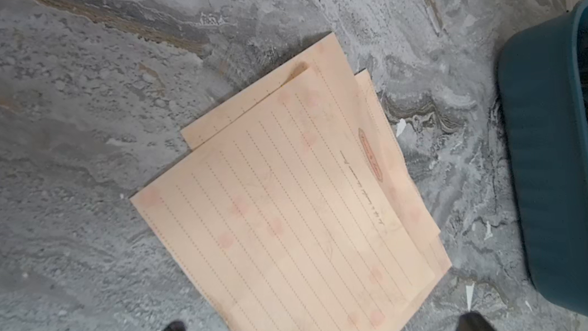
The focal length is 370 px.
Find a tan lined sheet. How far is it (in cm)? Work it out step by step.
Position in the image: (273, 218)
Edges: (221, 315), (383, 193)
Apparent size = √((383 - 221)² + (315 - 193)²) = 203 px
Actual size ≈ 10.8 cm
Depth = focal length × actual size / apparent size = 370 × 10.8 / 203 = 19.7 cm
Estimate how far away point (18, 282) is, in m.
0.134
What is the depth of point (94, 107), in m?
0.152
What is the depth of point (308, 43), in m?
0.212
